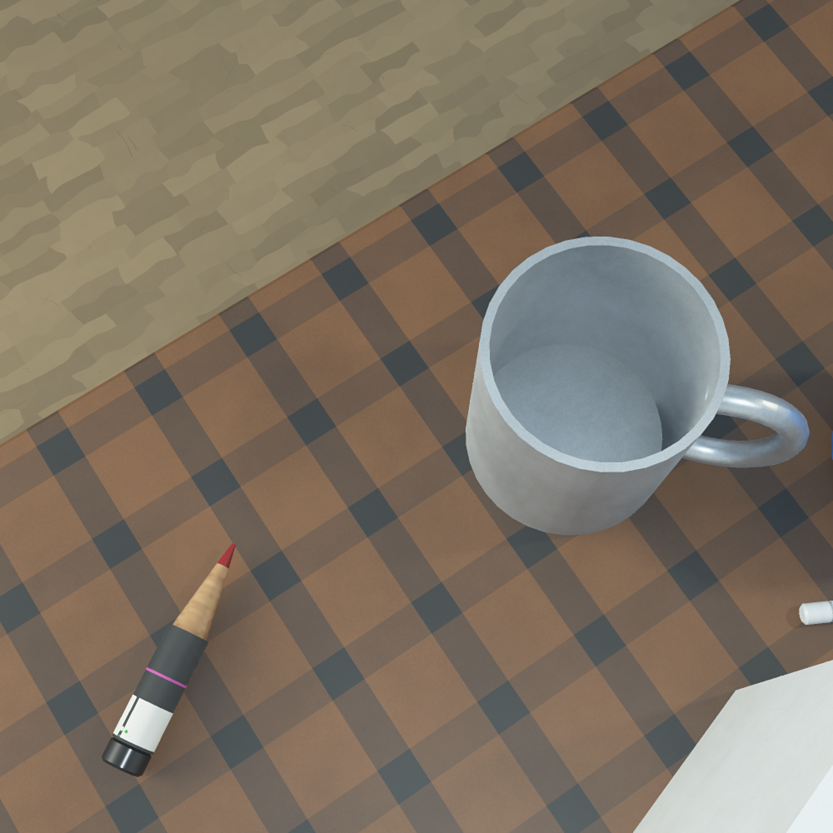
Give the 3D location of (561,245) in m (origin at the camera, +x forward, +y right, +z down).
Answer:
(0.393, 0.046, -0.055)

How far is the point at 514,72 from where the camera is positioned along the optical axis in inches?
55.94

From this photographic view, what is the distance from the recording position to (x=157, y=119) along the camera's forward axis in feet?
4.591

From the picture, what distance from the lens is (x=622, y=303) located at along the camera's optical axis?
433mm

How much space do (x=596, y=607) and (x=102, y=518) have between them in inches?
7.39

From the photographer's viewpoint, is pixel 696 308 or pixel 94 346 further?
pixel 94 346

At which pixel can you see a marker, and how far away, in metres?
(166, 677), 0.431 metres

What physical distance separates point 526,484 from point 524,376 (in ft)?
0.244

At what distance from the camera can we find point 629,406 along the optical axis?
47.3 centimetres

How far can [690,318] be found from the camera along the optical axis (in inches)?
15.89

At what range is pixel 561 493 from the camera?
405mm

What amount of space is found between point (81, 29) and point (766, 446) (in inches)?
48.02

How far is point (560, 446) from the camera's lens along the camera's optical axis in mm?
468

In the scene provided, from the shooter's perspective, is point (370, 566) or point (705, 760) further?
point (370, 566)

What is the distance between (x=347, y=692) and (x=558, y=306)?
0.520ft

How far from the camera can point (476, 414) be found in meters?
0.419

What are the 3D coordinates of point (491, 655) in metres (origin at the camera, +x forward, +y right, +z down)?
(0.449, 0.027, 0.087)

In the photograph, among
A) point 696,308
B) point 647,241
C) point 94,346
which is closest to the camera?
point 696,308
